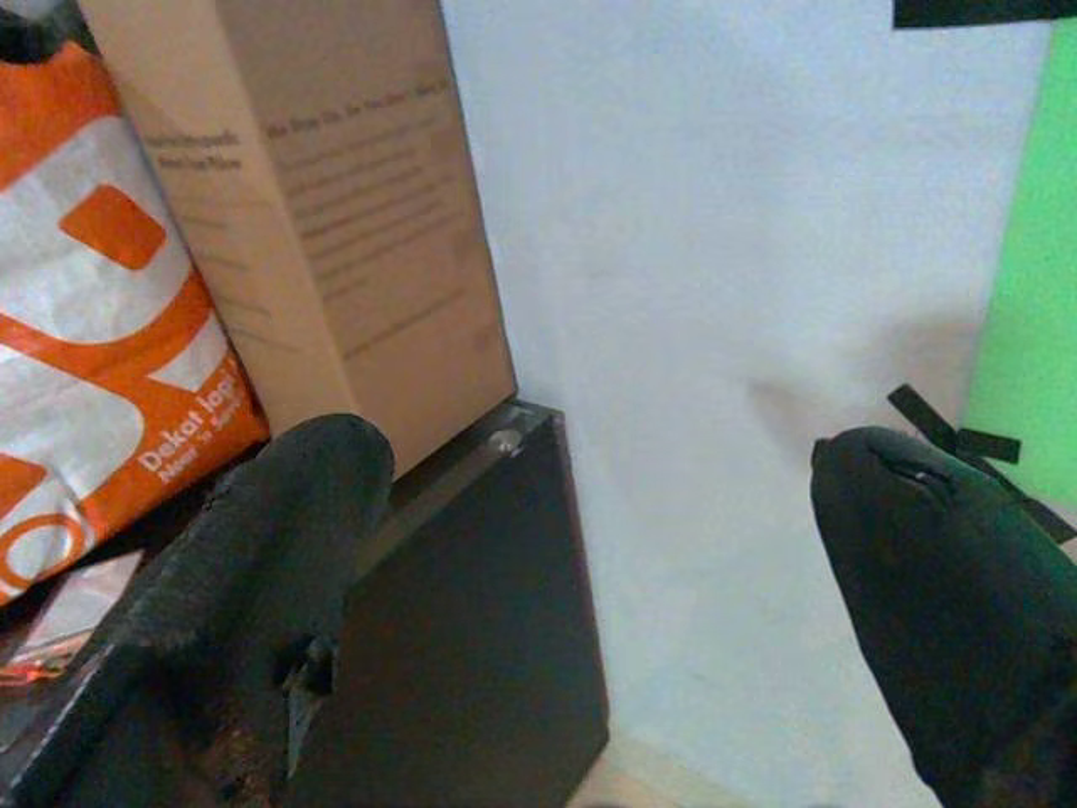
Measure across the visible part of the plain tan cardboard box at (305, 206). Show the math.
Physical span: about 22.5 cm
Endpoints: (196, 256), (465, 136)
Span in pixels = sqrt((465 - 196)^2 + (256 - 136)^2) = 295 px
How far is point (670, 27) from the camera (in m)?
0.39
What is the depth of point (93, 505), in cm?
50.8
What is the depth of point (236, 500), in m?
0.07
